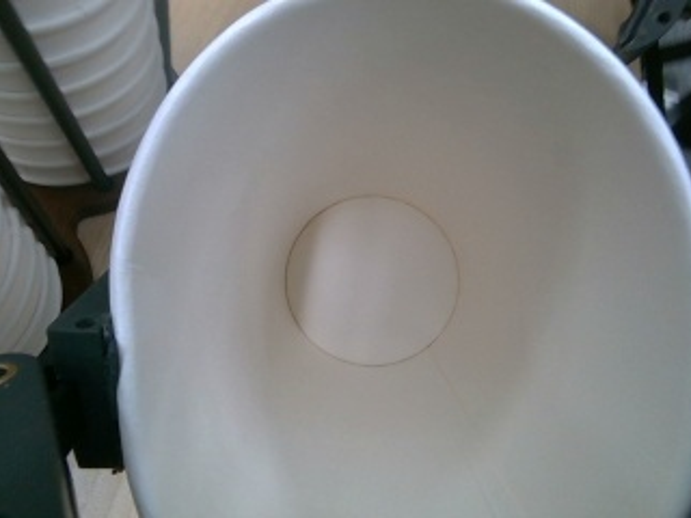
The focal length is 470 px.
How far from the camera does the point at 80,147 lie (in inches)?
6.87

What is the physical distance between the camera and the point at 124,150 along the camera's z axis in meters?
0.20

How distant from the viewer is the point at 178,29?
0.864ft

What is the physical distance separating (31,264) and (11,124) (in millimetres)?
53

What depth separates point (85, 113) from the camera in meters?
0.17

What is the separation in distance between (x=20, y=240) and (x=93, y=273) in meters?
0.06

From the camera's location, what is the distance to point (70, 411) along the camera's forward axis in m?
0.06

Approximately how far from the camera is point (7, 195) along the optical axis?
0.464ft

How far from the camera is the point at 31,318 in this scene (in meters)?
0.16

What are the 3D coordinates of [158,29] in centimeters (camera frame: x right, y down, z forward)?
(-8.1, -9.9, 19.7)

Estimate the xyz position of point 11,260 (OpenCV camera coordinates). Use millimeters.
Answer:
(-106, 0, 141)

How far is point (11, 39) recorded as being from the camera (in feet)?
0.41

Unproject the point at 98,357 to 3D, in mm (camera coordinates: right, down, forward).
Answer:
(-34, 14, 63)

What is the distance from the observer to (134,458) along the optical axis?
0.06m
